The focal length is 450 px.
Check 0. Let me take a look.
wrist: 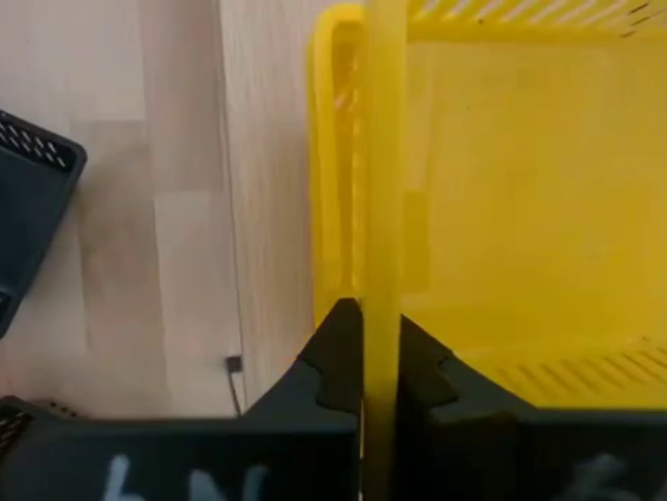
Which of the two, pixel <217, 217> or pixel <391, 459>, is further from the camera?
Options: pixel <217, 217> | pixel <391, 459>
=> pixel <217, 217>
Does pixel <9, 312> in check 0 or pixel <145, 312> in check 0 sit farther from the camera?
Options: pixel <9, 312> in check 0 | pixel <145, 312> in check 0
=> pixel <145, 312> in check 0
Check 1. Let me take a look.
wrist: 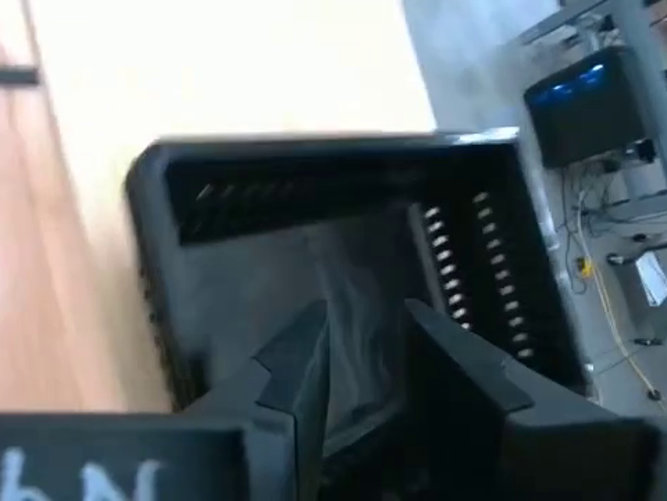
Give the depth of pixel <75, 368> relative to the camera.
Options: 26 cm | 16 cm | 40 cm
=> 26 cm
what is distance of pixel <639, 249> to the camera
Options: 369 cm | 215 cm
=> 215 cm
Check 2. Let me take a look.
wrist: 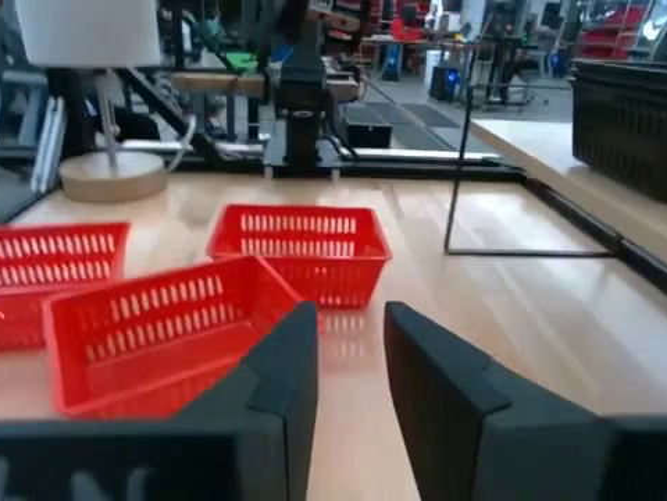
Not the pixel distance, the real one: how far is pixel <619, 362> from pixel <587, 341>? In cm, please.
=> 3 cm
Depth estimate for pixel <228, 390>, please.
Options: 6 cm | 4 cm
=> 6 cm
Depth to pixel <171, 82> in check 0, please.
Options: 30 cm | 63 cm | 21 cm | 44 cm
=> 30 cm
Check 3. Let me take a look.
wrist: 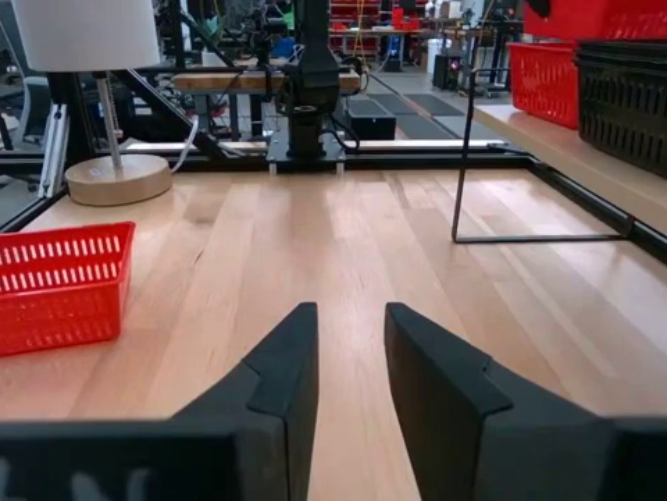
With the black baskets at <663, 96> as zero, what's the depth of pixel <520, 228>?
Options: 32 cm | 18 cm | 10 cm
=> 32 cm
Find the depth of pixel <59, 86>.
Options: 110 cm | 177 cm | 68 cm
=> 68 cm
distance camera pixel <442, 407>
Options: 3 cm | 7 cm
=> 7 cm
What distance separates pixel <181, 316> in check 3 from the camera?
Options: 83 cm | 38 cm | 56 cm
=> 38 cm
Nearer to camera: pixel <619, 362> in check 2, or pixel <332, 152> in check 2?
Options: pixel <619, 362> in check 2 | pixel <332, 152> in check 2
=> pixel <619, 362> in check 2
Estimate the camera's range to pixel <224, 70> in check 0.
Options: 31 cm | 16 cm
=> 31 cm
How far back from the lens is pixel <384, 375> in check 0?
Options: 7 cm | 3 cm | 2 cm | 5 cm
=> 7 cm
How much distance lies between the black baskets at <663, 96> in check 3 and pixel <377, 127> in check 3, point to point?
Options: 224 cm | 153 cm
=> 224 cm
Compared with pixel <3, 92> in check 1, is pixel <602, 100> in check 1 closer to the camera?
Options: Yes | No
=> No
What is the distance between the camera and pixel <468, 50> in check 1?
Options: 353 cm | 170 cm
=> 170 cm
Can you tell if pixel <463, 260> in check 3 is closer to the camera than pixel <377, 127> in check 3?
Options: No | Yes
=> Yes
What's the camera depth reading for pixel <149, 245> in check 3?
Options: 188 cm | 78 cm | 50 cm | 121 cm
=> 50 cm
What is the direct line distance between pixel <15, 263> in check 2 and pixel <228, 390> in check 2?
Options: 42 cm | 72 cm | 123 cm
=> 42 cm
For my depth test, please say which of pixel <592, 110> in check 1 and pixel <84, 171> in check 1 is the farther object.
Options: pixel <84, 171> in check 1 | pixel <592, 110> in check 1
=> pixel <592, 110> in check 1
